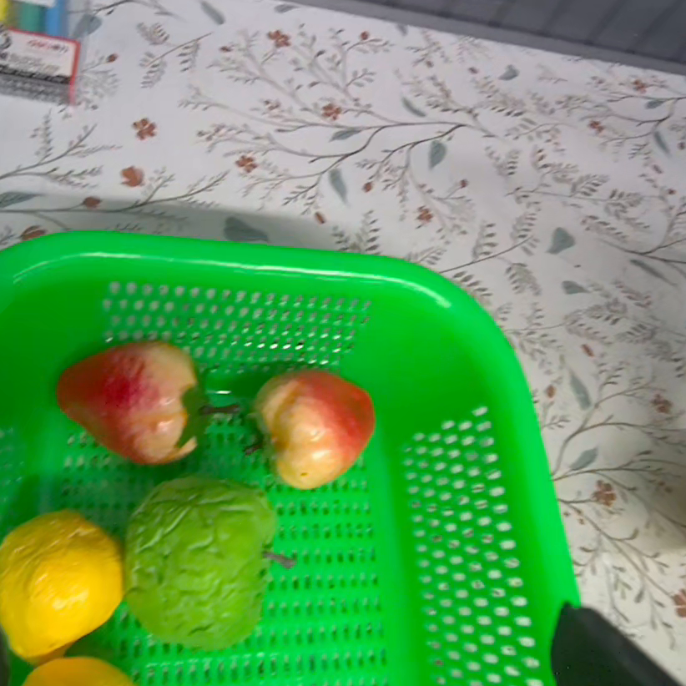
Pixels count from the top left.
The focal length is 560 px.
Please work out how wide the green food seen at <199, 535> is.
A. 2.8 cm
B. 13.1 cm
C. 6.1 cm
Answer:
C. 6.1 cm
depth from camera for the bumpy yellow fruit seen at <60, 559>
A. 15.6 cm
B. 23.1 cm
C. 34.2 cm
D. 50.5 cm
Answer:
B. 23.1 cm
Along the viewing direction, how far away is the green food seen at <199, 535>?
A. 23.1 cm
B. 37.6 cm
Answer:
A. 23.1 cm
